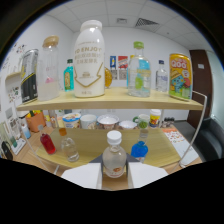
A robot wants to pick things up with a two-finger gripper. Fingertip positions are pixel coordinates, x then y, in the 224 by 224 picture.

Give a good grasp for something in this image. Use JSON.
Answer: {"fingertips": [[57, 144], [75, 137]]}

